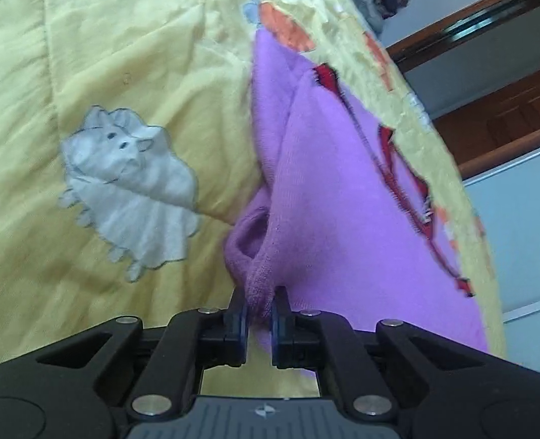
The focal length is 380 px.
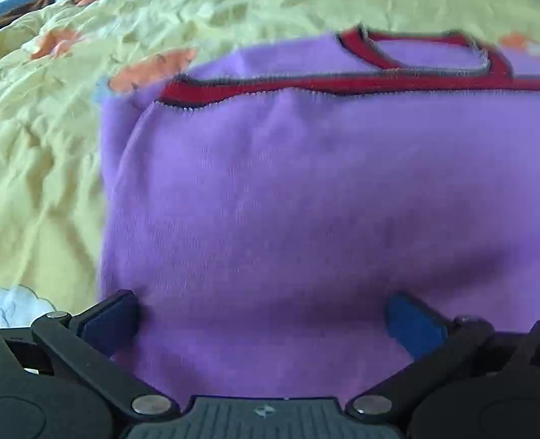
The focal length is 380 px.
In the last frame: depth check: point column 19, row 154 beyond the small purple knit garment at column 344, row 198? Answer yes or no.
yes

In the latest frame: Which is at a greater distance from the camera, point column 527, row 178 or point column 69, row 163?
point column 69, row 163

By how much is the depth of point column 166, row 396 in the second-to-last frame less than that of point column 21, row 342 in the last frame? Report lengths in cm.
2.0 cm

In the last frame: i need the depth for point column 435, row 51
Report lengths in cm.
29.8 cm

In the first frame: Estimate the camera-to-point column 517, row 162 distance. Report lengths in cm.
149.7 cm

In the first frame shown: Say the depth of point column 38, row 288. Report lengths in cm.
10.4 cm

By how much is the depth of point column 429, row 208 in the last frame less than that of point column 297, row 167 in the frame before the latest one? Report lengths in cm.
5.9 cm

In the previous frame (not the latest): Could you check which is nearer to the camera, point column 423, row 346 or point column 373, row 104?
point column 423, row 346

